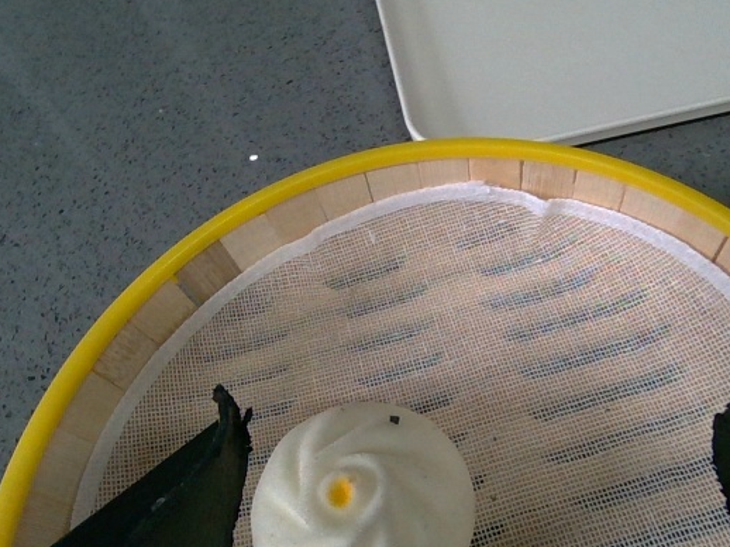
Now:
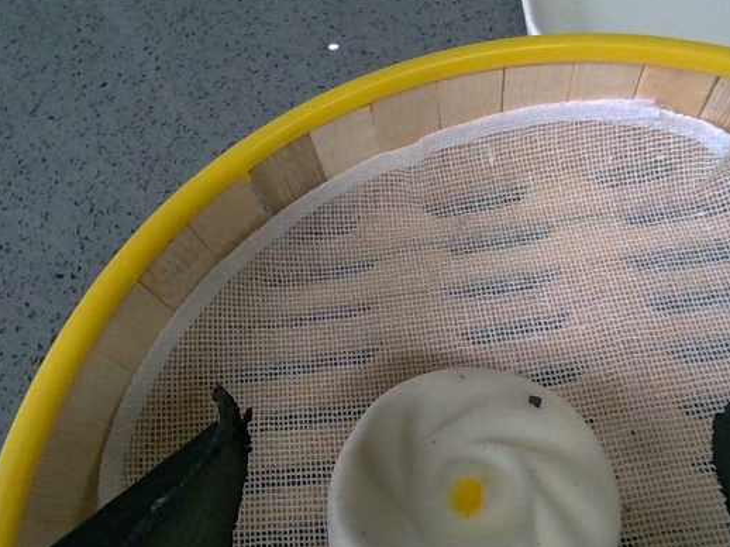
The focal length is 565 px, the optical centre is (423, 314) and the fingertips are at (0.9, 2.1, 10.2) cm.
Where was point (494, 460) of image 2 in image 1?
[360, 465]
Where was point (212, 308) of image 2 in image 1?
[156, 385]
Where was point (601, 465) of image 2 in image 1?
[450, 461]
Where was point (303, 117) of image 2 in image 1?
[214, 228]
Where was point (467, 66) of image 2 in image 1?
[335, 175]
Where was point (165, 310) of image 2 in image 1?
[117, 391]
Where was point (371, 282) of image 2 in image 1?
[285, 348]
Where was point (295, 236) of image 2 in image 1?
[221, 319]
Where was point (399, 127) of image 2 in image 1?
[293, 225]
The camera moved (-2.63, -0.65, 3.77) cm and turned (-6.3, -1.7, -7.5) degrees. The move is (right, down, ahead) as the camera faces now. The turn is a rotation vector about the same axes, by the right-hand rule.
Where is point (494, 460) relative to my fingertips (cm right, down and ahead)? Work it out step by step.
Match in image 1: (360, 465)
Lens distortion: small
With the camera's turn undone = (360, 465) rotated by (6.3, 1.7, 7.5) degrees = (363, 392)
Disparity in x = 363 - 494 = -131 px
Pixels from centre = 363 - 423 = -60 px
Depth = (focal length * move right - pixels from centre * move ahead) / disparity = (565 * (-2.63) - (-60) * 3.77) / (-131) = (-1485.95 - (-226.2)) / (-131) = -1259.75 / (-131) = 9.6 cm
Right of the camera = (x - centre x) * depth / focal length = (494 - 423) * 9.6 / 565 = 1.2 cm
Down from the camera = (y - centre y) * depth / focal length = (460 - 314) * 9.6 / 565 = 2.5 cm
Offset = (right, down, depth) - fingertips = (1.2, 2.5, 9.6) - (0.9, 2.1, 10.2) = (0.3, 0.4, -0.6) cm
Between the fingers? yes
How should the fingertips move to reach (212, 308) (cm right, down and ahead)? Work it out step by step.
Match in image 1: (156, 385)
Lens distortion: small
With the camera's turn undone = (156, 385) rotated by (6.3, 1.7, 7.5) degrees = (174, 288)
Disparity in x = 174 - 212 = -38 px
Pixels from centre = 174 - 423 = -249 px
Depth = (focal length * move right - pixels from centre * move ahead) / disparity = (565 * (-2.63) - (-249) * 3.77) / (-38) = (-1485.95 - (-938.73)) / (-38) = -547.22 / (-38) = 14.4 cm
Right of the camera = (x - centre x) * depth / focal length = (212 - 423) * 14.4 / 565 = -5.4 cm
Down from the camera = (y - centre y) * depth / focal length = (308 - 314) * 14.4 / 565 = -0.2 cm
Offset = (right, down, depth) - fingertips = (-5.4, -0.2, 14.4) - (0.9, 2.1, 10.2) = (-6.3, -2.3, 4.2) cm
Between the fingers? no
